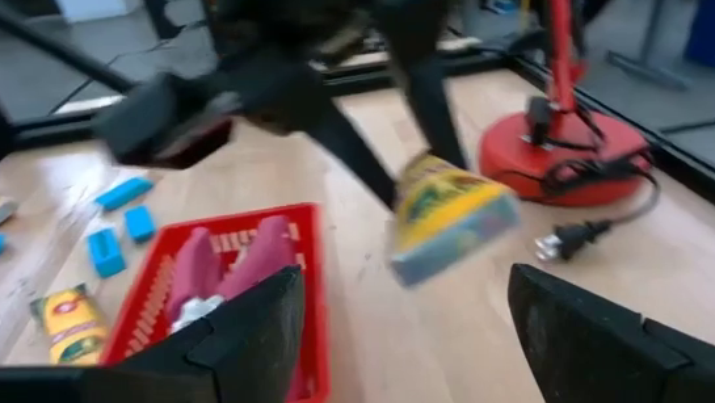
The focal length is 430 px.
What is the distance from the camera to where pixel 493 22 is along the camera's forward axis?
3.440 m

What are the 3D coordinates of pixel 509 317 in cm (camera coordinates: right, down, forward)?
(9.7, 7.4, 26.7)

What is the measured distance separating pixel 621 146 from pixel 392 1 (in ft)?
1.007

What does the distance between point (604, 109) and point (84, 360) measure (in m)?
0.508

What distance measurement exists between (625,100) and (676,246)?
2.534 metres

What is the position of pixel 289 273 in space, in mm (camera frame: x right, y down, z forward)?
(-16, 17, 98)

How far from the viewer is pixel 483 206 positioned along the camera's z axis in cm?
11.0

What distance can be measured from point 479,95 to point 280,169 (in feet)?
0.934

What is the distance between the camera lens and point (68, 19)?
4299mm

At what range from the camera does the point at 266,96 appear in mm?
139

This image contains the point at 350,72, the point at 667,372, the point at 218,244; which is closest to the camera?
the point at 667,372

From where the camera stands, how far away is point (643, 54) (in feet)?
8.733

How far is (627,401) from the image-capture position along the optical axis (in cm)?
6.4

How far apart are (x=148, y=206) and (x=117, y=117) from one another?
31.8cm

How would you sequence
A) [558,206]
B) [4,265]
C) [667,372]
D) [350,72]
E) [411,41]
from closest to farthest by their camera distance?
1. [667,372]
2. [411,41]
3. [558,206]
4. [4,265]
5. [350,72]

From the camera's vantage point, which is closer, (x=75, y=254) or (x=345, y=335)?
(x=345, y=335)

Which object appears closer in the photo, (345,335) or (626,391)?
(626,391)

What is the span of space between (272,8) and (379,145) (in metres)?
0.343

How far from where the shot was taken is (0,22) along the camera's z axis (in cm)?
50.5

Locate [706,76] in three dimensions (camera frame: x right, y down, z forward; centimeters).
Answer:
(209.2, -74.8, 249.0)

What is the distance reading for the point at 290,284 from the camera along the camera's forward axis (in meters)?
0.092

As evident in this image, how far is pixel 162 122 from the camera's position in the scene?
0.140 meters

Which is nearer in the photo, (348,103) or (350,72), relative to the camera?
(348,103)
